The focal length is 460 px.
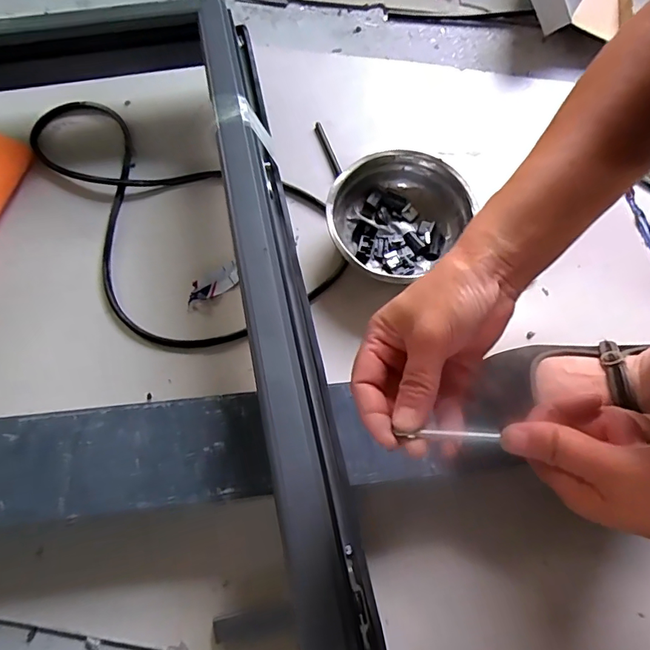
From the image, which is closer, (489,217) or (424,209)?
(489,217)

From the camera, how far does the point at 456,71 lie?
75.2cm

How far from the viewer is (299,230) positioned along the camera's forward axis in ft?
2.03

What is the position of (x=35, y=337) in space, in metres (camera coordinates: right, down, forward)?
(-0.346, 0.015, 0.551)

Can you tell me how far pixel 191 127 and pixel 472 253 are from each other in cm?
54.5

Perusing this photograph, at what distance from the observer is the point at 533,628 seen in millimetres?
435

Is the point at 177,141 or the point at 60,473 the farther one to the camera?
the point at 177,141

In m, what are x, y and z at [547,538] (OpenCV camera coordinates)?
(0.224, 0.215, 0.464)

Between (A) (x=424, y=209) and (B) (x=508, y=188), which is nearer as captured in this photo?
(B) (x=508, y=188)

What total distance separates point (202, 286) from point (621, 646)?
0.57 metres

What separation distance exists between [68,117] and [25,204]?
0.16 meters

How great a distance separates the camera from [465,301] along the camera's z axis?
27.2cm

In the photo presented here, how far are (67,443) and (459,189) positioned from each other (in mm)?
525

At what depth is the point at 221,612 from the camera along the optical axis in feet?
1.42

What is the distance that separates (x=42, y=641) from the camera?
0.43m

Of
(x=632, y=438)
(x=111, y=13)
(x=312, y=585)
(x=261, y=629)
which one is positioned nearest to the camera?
(x=632, y=438)

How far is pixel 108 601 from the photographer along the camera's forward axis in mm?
441

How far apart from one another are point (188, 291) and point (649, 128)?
0.47 m

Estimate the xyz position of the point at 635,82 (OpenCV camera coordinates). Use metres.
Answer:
(0.185, -0.144, 0.275)

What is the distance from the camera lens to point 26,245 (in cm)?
59.4

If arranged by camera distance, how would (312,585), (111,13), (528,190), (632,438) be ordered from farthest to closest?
(111,13) > (312,585) > (528,190) > (632,438)

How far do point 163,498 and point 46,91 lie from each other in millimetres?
586

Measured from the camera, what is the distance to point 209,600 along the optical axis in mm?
440
